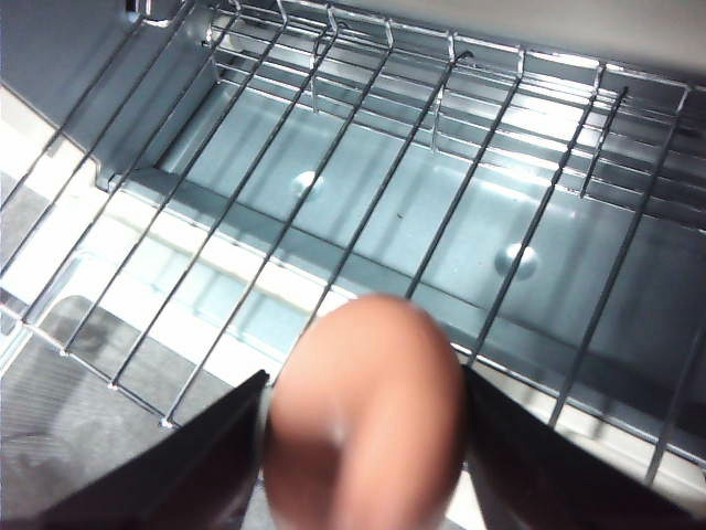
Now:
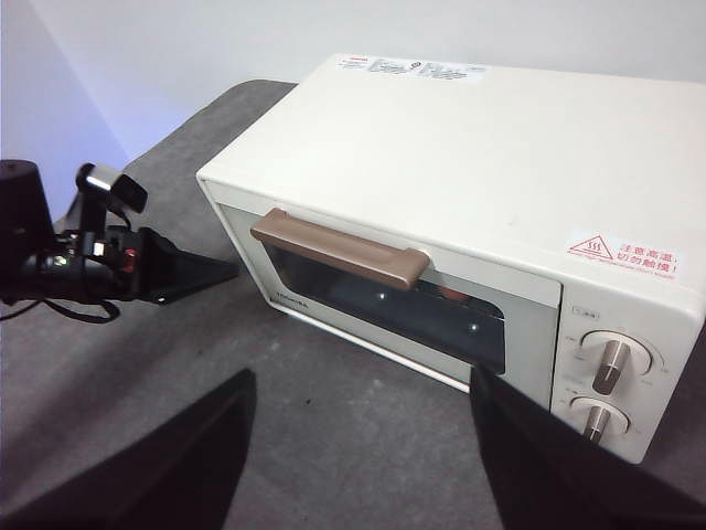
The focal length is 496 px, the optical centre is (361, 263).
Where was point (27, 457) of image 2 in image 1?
out of view
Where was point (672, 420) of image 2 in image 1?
out of view
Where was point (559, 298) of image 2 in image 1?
out of view
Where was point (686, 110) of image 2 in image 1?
out of view
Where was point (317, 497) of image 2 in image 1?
out of view
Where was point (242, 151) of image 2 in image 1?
out of view
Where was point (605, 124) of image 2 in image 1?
out of view
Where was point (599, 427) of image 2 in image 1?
out of view
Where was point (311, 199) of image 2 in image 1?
out of view
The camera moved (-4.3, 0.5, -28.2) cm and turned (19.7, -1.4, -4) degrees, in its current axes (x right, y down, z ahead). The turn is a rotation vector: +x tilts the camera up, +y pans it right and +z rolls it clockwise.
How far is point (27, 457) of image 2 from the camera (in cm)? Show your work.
Same point in image 1: out of view, so can't triangulate
Estimated depth: about 49.0 cm
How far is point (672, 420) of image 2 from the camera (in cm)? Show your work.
Same point in image 1: out of view, so can't triangulate
Estimated depth: about 39.3 cm
